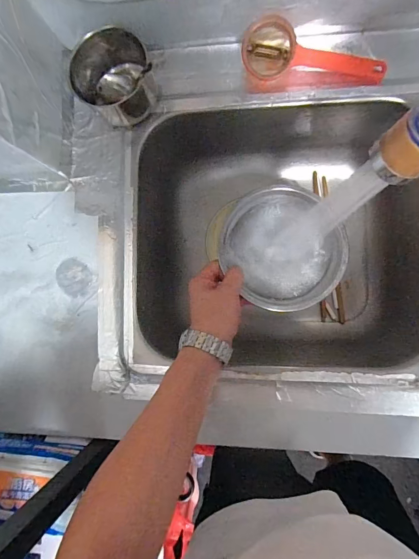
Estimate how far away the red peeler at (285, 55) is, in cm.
45.6
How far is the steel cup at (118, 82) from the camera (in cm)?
47.9
